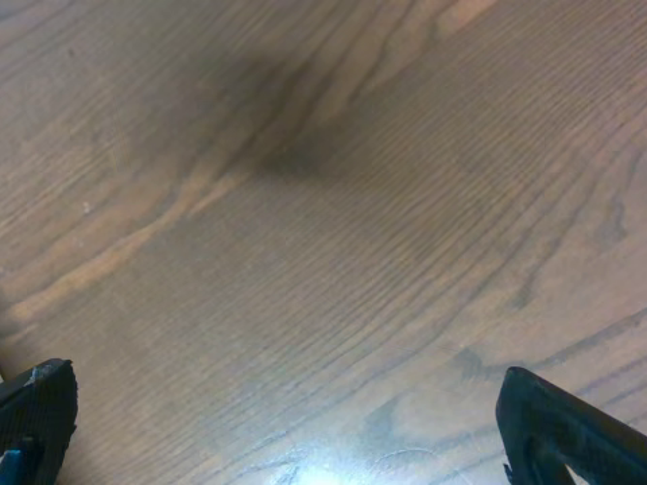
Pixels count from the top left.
(1) Give me the depth of the point at 219,404. Answer in a sentence.
Solution: The distance between the camera and the point at 219,404 comes out to 29.3 cm.
(2) How far does the camera sit from the point at 453,267? Answer in a sentence.
Solution: Relative to the camera, the point at 453,267 sits at a depth of 30.0 cm.
(3) How far are the point at 204,178 and the point at 627,194 from each other? Answer in a sentence.
Solution: The direct distance between the point at 204,178 and the point at 627,194 works out to 28.6 cm.
